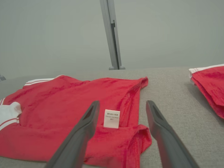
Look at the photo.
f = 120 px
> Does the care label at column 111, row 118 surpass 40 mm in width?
no
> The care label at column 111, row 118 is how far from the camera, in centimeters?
19.2
